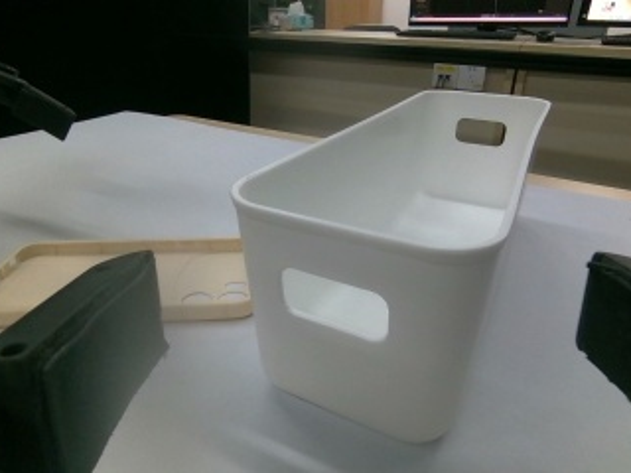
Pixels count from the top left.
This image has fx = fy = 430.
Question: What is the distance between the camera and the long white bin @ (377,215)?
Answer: The depth is 310mm.

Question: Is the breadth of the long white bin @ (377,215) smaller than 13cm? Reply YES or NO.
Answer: YES

